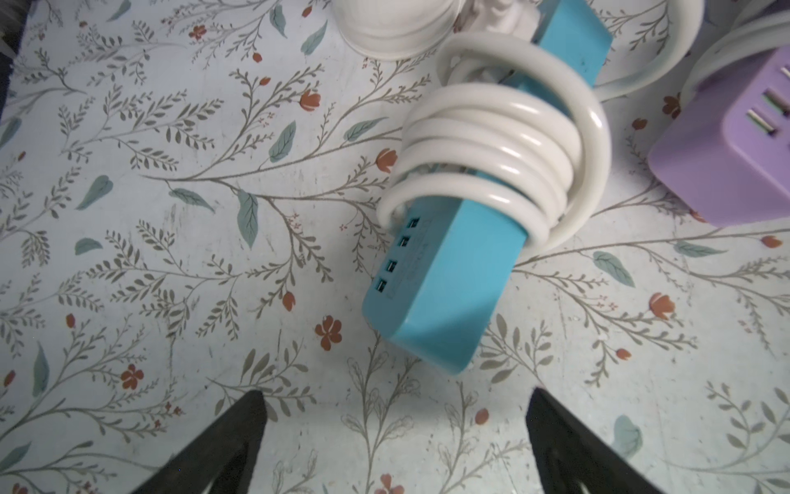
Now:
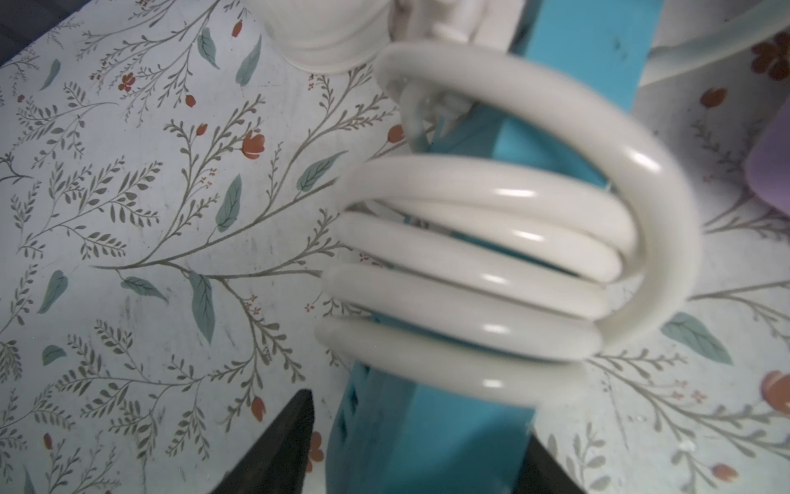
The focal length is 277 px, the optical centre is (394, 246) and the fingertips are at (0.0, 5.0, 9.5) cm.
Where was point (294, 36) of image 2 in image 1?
[363, 23]
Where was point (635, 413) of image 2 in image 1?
[573, 315]
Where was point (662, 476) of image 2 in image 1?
[585, 356]
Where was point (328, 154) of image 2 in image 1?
[373, 117]
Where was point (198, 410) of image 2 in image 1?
[232, 300]
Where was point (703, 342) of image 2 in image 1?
[619, 272]
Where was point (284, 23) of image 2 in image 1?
[359, 11]
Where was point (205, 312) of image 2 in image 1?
[250, 223]
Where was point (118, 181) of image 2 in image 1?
[177, 109]
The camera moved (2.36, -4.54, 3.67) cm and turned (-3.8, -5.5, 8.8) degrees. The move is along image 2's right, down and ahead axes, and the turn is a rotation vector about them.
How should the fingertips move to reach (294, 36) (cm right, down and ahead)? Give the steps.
Same point in image 1: (363, 23)
Lens distortion: small
With the camera's turn undone = (363, 23) rotated by (3.8, 5.5, -8.8) degrees = (352, 0)
Disparity in x = 352 - 294 = 58 px
Pixels from centre = 352 - 394 = -42 px
Depth = (focal length * move right - pixels from centre * move ahead) / disparity = (277 * 2.36 - (-42) * 3.67) / 58 = (653.72 - (-154.14)) / 58 = 807.86 / 58 = 13.9 cm
Right of the camera ≈ -5.0 cm
Down from the camera ≈ -9.9 cm
Offset = (right, down, depth) - fingertips = (-5.0, -9.9, 13.9) - (0.0, 5.0, 9.5) = (-5.0, -14.9, 4.4) cm
Would the fingertips close on that exact spot? no
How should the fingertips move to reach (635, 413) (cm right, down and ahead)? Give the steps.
Same point in image 1: (573, 315)
Lens distortion: small
With the camera's turn undone = (573, 315) rotated by (3.8, 5.5, -8.8) degrees = (619, 268)
Disparity in y = 268 - 413 = -145 px
Pixels from centre = 268 - 246 = 22 px
Depth = (focal length * move down - pixels from centre * move ahead) / disparity = (277 * (-4.54) - 22 * 3.67) / (-145) = (-1257.58 - 80.74) / (-145) = -1338.32 / (-145) = 9.2 cm
Right of the camera ≈ 8.1 cm
Down from the camera ≈ 5.2 cm
Offset = (right, down, depth) - fingertips = (8.1, 5.2, 9.2) - (0.0, 5.0, 9.5) = (8.1, 0.2, -0.3) cm
Would the fingertips close on that exact spot? no
